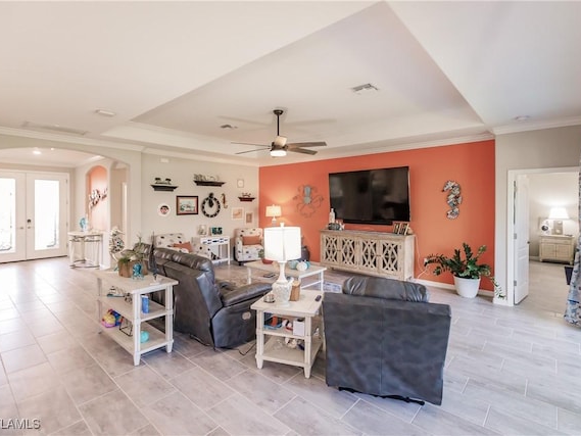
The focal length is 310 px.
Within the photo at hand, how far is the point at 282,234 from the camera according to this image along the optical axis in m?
2.75

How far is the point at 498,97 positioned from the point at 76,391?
4777 mm

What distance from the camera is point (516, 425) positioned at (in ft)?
6.71

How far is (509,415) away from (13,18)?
164 inches

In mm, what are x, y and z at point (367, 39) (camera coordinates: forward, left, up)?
(2603, -647, 1505)

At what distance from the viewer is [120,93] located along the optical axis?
10.4ft

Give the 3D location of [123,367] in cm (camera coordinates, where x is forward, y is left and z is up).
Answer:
(284, 151, -135)

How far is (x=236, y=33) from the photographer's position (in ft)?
6.74

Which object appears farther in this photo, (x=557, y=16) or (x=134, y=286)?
(x=134, y=286)

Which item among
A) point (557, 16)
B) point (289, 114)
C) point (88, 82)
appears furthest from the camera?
point (289, 114)

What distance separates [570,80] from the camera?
2.82m

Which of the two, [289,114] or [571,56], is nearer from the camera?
[571,56]

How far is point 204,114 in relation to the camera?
15.7 feet

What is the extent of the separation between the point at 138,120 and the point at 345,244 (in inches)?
168

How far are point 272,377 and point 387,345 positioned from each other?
42.1 inches

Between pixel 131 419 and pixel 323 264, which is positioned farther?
pixel 323 264

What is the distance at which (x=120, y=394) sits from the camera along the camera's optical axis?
95.6 inches

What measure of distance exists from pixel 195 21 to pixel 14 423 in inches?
114

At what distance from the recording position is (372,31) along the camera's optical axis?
8.15ft

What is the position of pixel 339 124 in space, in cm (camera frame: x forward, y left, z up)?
(526, -84, 160)

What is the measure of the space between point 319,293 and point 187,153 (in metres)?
5.11

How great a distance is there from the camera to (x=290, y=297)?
111 inches

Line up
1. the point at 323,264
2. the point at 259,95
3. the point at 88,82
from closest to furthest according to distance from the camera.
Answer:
1. the point at 88,82
2. the point at 259,95
3. the point at 323,264
